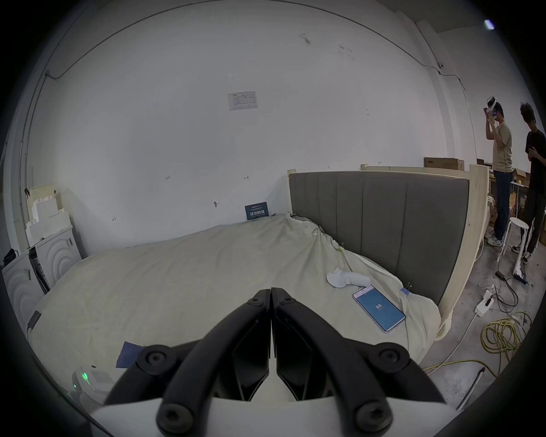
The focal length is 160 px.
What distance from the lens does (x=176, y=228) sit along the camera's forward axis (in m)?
1.166

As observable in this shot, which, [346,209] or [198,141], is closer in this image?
[346,209]

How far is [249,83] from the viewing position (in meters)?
1.037

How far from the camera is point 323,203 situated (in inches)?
29.29

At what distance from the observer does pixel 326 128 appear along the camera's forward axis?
4.228 feet

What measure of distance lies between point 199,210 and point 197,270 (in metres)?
0.684

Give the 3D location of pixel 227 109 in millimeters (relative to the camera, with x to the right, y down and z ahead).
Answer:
(-356, -843, 1057)

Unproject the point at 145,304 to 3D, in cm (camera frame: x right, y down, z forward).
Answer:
(-45.0, 30.4, 41.2)

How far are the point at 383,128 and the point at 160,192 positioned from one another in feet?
7.699

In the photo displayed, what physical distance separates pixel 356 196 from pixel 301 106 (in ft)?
3.669

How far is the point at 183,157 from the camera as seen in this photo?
1.067 m

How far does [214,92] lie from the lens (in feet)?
3.253

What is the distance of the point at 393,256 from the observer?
0.370 m

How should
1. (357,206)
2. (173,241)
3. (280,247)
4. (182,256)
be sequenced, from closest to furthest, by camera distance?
(357,206) → (280,247) → (182,256) → (173,241)

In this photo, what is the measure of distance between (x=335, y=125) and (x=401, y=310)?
59.99 inches

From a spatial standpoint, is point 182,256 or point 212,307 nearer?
point 212,307

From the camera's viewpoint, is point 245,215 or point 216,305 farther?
point 245,215

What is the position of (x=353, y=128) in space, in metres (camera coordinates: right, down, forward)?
(0.804, -0.898, 1.352)

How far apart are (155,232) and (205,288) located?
0.963 meters

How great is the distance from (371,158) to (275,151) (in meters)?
1.067

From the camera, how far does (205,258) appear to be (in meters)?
0.721

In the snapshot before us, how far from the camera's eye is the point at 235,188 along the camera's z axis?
122.5 cm

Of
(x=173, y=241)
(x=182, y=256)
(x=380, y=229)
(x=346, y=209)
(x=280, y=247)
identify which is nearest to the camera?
(x=380, y=229)
